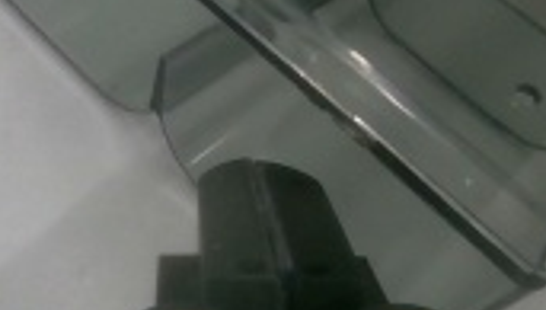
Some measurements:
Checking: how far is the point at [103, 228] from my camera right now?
about 120 mm

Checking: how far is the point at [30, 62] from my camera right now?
about 134 mm

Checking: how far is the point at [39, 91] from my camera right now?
about 132 mm

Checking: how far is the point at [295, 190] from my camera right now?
about 93 mm

